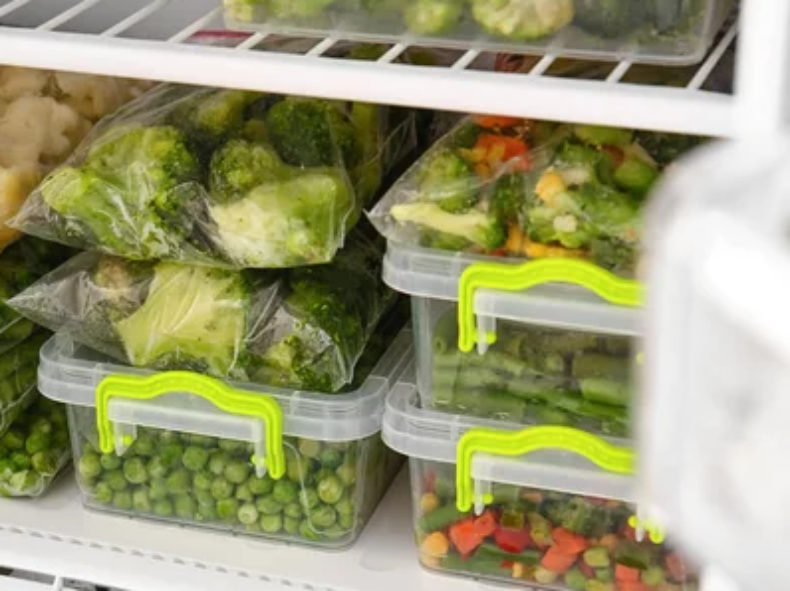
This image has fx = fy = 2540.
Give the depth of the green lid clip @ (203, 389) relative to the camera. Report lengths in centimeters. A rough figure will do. Around 117 cm.
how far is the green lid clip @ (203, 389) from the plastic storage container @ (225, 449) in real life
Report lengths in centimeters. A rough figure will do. They're about 4 cm apart.
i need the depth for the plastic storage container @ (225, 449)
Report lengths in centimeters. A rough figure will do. Estimated at 120 cm.
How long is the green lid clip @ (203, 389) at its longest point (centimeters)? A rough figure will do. That's around 9 cm.
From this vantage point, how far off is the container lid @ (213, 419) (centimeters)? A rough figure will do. Looks like 118 cm.
